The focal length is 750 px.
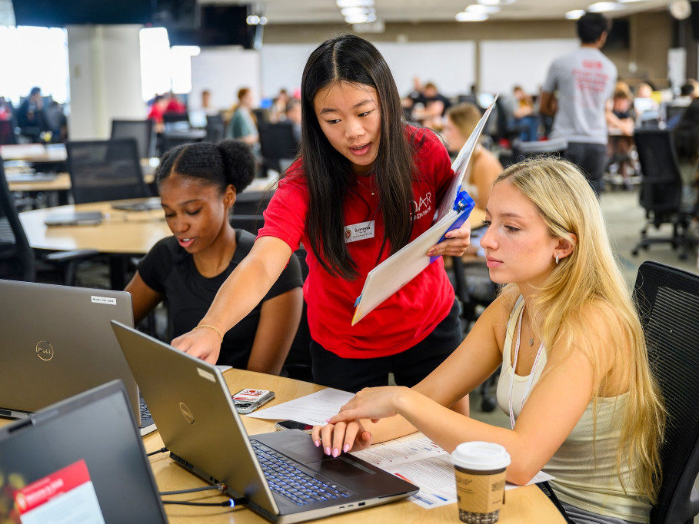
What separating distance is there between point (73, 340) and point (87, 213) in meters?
2.58

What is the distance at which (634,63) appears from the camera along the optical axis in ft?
56.9

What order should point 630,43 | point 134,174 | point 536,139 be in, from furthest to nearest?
point 630,43, point 536,139, point 134,174

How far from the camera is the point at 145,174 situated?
212 inches

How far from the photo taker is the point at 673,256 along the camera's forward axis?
5873 mm

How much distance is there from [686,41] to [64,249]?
598 inches

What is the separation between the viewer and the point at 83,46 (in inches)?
289

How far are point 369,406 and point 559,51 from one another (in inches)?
717

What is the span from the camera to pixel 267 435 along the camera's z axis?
1.31 m

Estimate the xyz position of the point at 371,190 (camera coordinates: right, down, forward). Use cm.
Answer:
(5, -16, 167)

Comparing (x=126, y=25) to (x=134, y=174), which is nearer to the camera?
(x=134, y=174)

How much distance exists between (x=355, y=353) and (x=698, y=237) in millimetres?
5231

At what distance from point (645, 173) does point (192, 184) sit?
4556 mm

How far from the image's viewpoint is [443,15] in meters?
16.8

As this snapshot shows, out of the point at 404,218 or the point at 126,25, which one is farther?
the point at 126,25

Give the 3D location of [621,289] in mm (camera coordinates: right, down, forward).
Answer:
(479, 48, 1317)

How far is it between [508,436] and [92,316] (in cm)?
69

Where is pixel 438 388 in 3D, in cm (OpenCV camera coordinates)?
(17, 24, 145)

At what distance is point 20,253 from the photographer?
126 inches

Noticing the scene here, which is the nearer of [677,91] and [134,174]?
[134,174]

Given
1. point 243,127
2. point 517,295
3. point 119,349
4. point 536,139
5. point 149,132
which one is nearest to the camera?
point 119,349

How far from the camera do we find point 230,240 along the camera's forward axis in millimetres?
2054

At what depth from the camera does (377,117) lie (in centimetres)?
155
